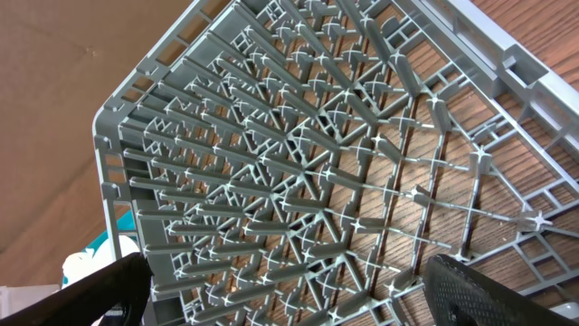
The lateral shift required before the jaws line up with the grey rack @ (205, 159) is 12.9 cm to the left.
To be level with the grey rack, the gripper must still advance 34.8 cm.
